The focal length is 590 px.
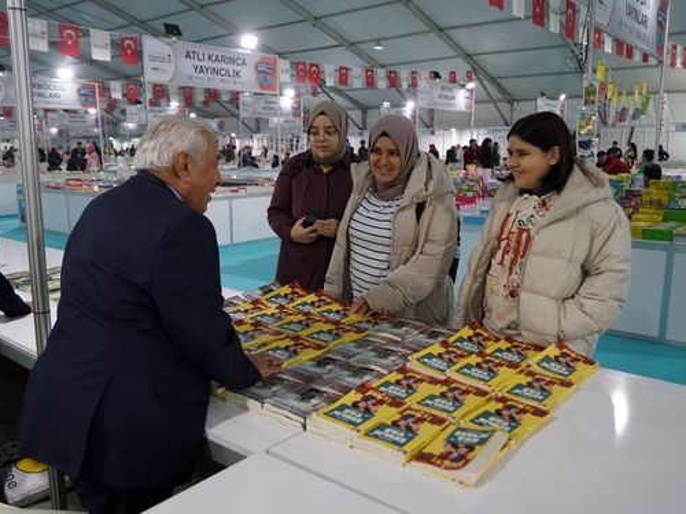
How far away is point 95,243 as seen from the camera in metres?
1.34

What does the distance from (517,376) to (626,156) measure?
30.4 ft

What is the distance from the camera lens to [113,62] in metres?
23.8

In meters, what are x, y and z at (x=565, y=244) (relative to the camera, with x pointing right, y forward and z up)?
(0.71, 1.87, 0.04)

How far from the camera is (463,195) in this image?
6861 mm

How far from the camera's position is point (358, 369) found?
171 centimetres

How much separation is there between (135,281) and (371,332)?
0.95 metres

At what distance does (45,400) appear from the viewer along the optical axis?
1400mm

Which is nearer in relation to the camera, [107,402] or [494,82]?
[107,402]

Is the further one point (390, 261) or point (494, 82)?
point (494, 82)

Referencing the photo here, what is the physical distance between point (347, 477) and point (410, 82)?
47.8 feet

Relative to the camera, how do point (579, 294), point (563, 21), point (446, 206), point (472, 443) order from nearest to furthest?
point (472, 443) < point (579, 294) < point (446, 206) < point (563, 21)

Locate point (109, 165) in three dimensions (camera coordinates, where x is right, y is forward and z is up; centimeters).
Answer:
(-707, 1780, 278)

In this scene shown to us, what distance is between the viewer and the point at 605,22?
3.94 metres

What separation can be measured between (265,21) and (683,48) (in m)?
11.6

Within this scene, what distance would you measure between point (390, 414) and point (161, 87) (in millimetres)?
19596

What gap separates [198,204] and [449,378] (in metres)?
0.82

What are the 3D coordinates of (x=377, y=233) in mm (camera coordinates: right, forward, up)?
(145, 2425, 96)

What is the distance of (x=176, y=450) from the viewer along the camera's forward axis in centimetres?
139

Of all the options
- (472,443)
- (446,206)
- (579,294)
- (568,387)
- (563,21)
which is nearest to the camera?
(472,443)

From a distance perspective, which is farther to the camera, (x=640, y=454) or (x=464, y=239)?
(x=464, y=239)

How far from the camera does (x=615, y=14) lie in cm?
410

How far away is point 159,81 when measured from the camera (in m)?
6.81
